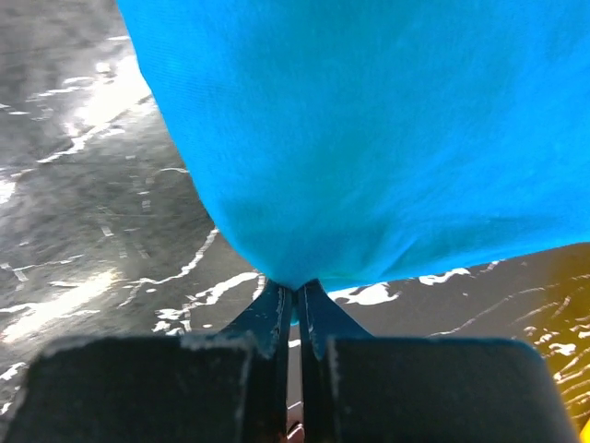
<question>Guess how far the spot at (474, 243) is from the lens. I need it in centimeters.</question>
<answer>~15.0 cm</answer>
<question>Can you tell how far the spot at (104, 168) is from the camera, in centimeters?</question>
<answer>~11.5 cm</answer>
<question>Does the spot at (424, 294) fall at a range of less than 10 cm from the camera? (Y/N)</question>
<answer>N</answer>
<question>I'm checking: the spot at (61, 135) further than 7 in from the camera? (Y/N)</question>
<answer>N</answer>
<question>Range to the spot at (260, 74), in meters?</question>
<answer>~0.104 m</answer>
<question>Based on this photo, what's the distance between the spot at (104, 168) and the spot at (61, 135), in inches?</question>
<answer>~0.6 in</answer>
